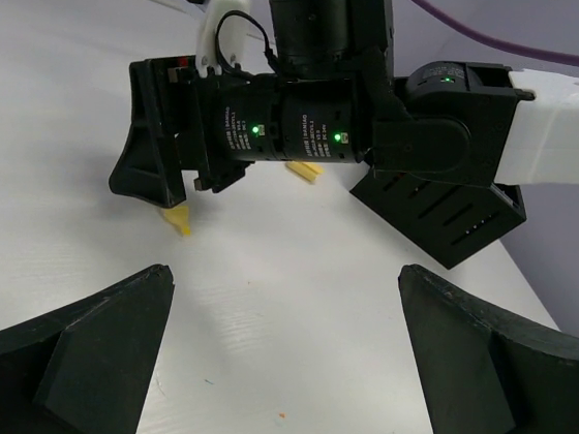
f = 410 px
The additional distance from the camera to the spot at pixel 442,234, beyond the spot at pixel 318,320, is 15cm.
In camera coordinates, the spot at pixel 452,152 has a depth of 22cm.
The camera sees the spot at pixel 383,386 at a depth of 38cm.
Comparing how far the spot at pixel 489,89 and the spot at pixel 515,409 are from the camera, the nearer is the spot at pixel 515,409.
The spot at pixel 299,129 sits 26cm from the camera.
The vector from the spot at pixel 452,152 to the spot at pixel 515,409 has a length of 18cm.
